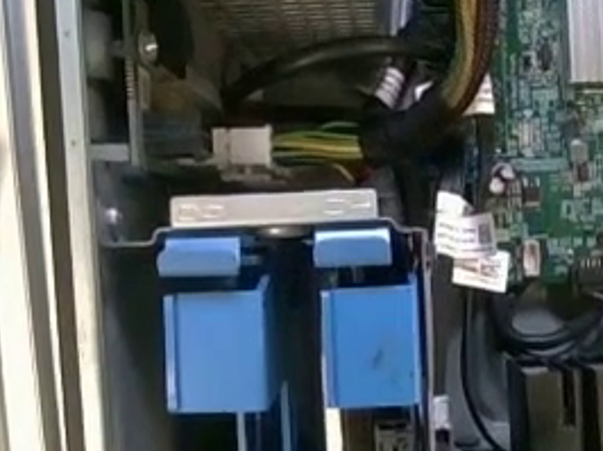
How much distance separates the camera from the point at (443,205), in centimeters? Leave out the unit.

27.0

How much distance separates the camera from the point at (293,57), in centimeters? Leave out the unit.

25.1

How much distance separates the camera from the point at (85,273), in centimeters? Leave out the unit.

18.5

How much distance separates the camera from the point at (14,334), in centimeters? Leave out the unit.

36.7

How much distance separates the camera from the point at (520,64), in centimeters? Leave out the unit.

32.5

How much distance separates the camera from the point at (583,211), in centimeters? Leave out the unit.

32.4

